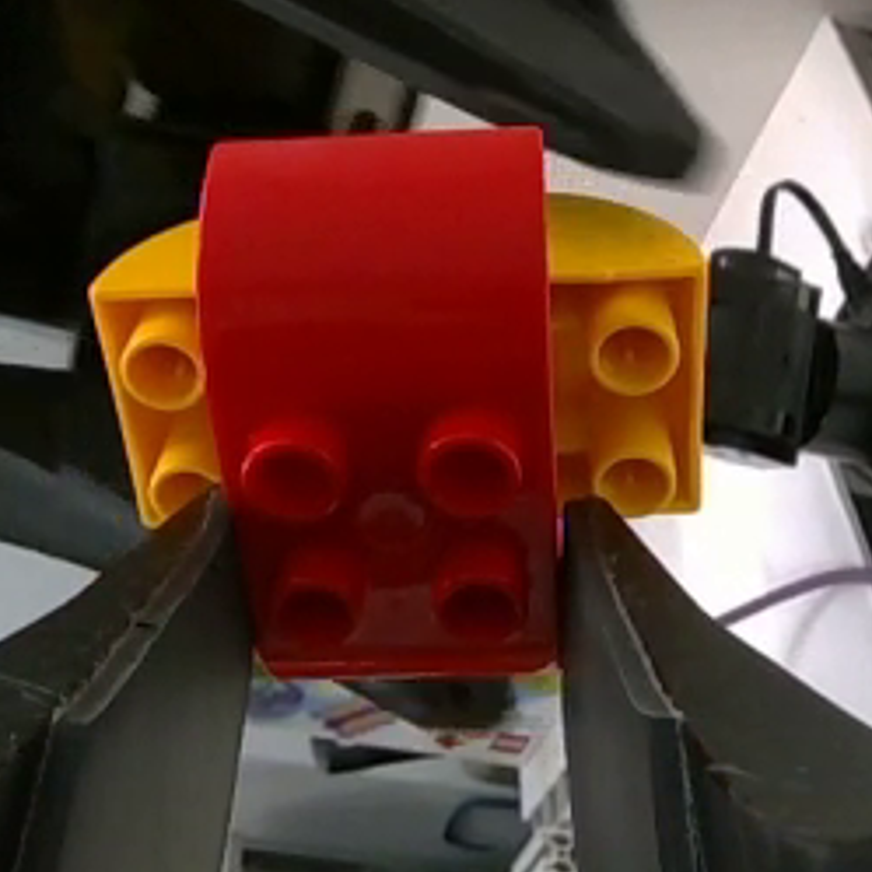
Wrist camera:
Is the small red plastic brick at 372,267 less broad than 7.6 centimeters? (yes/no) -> yes
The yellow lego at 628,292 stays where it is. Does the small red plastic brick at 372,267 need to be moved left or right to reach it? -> right
